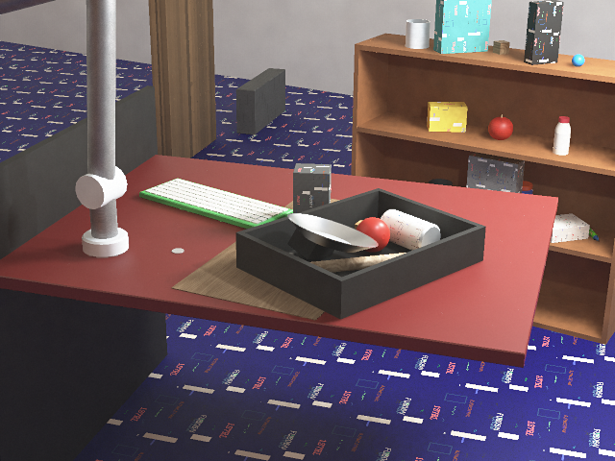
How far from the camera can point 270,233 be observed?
201.4cm

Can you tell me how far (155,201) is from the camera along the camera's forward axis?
7.653ft

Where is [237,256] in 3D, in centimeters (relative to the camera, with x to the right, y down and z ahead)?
(-13.8, 5.2, 198.2)

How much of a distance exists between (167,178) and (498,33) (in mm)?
3115

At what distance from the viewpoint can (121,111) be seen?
2457 millimetres

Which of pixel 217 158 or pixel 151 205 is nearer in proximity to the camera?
pixel 151 205

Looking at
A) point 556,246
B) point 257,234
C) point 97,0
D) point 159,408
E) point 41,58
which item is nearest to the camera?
point 97,0

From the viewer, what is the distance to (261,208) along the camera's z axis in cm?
225.5

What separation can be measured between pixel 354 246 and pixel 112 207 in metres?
0.511

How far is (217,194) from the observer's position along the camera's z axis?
234.2 cm

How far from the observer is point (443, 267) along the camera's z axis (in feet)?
6.405

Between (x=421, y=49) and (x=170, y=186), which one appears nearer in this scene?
(x=170, y=186)

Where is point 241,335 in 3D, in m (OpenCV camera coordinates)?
(-0.199, 0.318, 3.030)

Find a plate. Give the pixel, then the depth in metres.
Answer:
(332,232), 2.004 metres

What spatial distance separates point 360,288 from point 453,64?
5.159 feet

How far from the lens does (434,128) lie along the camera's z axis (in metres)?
3.152

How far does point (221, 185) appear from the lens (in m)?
2.450

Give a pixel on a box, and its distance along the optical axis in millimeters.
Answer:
[310,186], 2149 millimeters

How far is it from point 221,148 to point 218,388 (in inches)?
86.67
